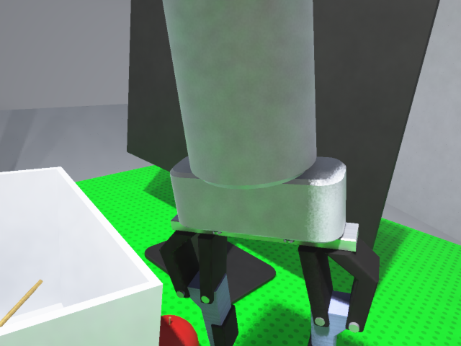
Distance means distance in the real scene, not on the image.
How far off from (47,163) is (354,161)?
290.5cm

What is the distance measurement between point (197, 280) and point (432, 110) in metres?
2.797

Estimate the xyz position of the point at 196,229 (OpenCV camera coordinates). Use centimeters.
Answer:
(-1.7, 2.8, 18.3)

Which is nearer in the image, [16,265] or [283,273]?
[16,265]

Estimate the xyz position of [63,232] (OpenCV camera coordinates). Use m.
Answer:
(-0.228, 0.081, 0.512)

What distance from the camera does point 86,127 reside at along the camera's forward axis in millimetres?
4095

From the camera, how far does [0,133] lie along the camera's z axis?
3.519m

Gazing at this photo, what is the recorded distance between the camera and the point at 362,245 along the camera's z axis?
167 mm

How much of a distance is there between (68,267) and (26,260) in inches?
2.56

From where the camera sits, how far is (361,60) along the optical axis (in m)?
0.460

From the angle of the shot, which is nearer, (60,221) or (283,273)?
(60,221)

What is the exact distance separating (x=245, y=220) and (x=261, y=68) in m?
0.067

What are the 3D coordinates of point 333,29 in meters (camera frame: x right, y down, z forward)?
(0.132, -0.183, 0.478)

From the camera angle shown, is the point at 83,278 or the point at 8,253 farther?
the point at 8,253

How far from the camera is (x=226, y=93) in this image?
0.127 metres

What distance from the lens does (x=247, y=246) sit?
80.7 centimetres

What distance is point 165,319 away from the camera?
46.8 cm

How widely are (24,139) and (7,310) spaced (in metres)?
3.344

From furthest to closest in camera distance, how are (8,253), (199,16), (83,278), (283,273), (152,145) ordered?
1. (152,145)
2. (283,273)
3. (8,253)
4. (83,278)
5. (199,16)

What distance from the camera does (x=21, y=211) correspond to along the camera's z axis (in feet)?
1.627

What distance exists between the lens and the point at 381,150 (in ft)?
1.517

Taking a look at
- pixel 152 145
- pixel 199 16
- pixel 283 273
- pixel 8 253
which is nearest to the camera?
pixel 199 16

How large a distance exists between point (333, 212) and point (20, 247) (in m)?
0.496
